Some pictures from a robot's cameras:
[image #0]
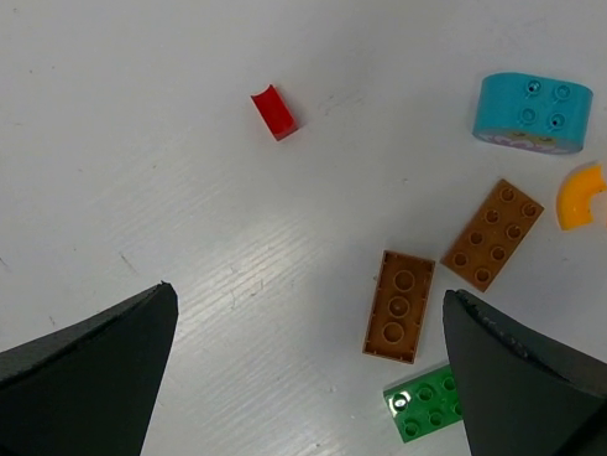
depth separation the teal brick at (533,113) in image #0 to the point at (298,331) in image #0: 4.7 centimetres
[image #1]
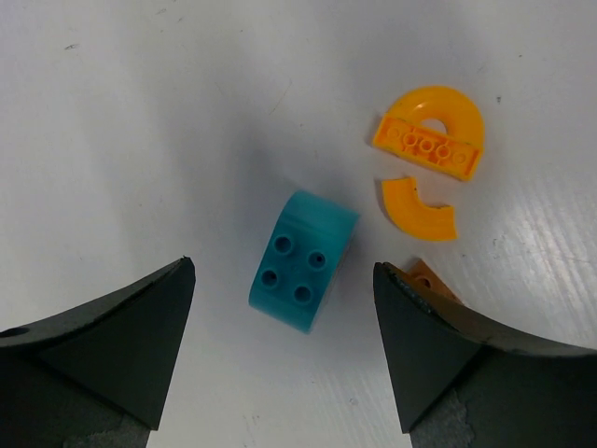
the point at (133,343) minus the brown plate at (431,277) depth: -7.9 centimetres
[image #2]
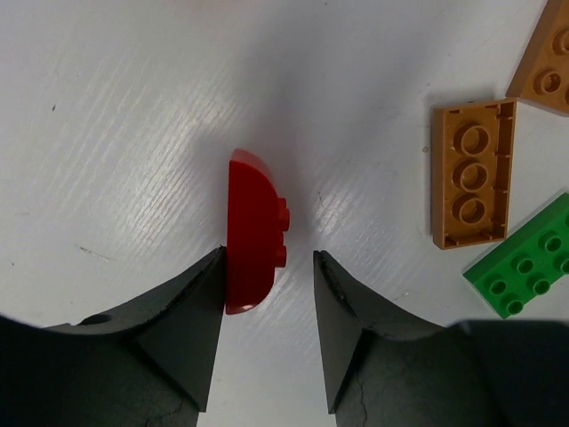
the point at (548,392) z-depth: 3.0 centimetres
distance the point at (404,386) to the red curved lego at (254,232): 8.9 centimetres
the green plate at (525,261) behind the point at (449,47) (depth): 2.8 centimetres
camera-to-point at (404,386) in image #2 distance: 4.8 centimetres
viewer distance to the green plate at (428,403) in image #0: 28.8 centimetres
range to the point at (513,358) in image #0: 9.2 centimetres
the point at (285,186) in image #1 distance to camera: 19.6 centimetres
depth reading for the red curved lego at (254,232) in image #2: 13.1 centimetres
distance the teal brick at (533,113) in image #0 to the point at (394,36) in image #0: 10.3 centimetres
